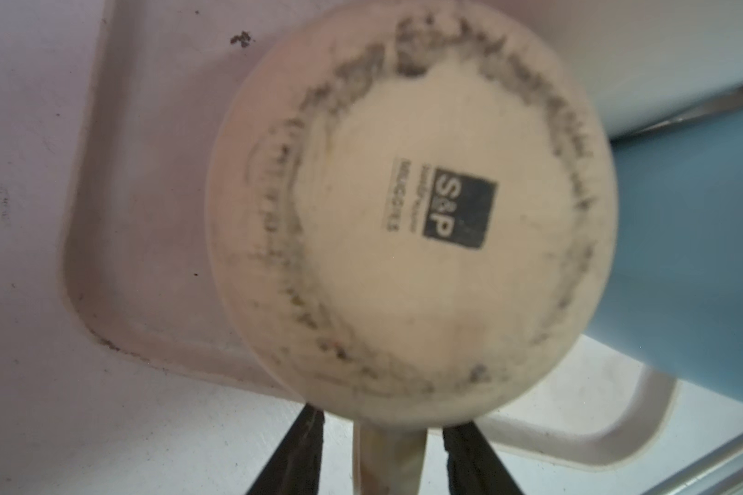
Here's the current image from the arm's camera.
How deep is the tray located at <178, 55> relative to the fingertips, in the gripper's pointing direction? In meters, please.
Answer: 0.084 meters
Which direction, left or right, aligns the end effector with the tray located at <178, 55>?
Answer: left
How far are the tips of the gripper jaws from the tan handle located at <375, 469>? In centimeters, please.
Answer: 1.7 centimeters
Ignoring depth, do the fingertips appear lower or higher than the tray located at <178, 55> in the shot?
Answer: lower
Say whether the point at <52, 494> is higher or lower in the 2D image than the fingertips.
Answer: lower
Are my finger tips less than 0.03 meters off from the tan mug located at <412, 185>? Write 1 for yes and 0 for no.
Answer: 0
